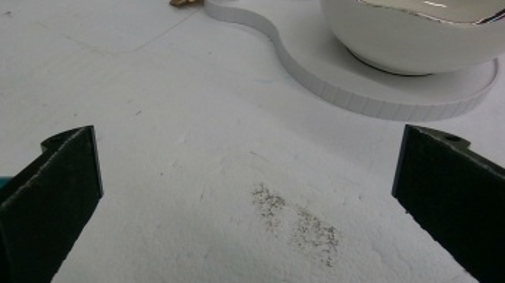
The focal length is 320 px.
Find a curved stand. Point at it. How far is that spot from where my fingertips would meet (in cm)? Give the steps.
Where the fingertips would meet: pixel (237, 143), depth ≈ 11.2 cm
Curved stand: pixel (311, 61), depth ≈ 23.9 cm
Ahead = object depth - fingertip depth = 23.9 - 11.2 = 12.7 cm
Right of the fingertips ≈ 6.7 cm
Down from the fingertips ≈ -5.5 cm
Straight-line distance = √(ahead² + right² + down²) = √(12.7² + 6.7² + (-5.5)²) = 15.4 cm
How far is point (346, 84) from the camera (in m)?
0.220
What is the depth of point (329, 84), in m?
0.222
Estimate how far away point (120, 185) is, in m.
0.181
